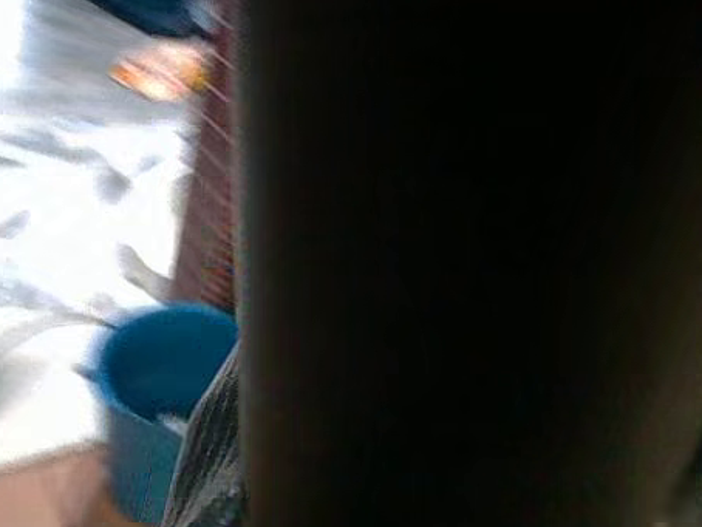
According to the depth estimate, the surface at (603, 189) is 0.061 m from the camera.
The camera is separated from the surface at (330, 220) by 0.088 m.
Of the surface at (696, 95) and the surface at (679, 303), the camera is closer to the surface at (696, 95).
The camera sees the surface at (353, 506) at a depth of 0.109 m.
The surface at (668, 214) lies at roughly 0.083 m from the camera.
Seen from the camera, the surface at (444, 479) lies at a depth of 0.080 m.
